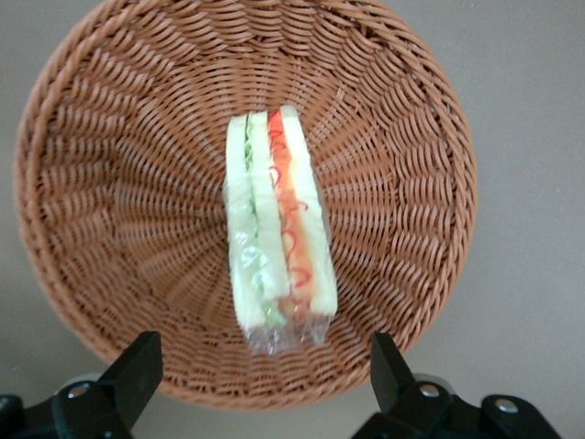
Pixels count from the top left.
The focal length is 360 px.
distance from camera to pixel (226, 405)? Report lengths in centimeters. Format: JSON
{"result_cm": 25.3}
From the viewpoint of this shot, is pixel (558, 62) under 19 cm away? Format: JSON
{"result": false}
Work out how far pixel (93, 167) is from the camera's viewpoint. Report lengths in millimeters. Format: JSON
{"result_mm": 252}
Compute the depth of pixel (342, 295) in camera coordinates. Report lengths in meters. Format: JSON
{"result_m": 0.283}
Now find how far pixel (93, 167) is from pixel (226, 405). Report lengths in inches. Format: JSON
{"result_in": 7.6}
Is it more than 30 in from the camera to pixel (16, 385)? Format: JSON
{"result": false}
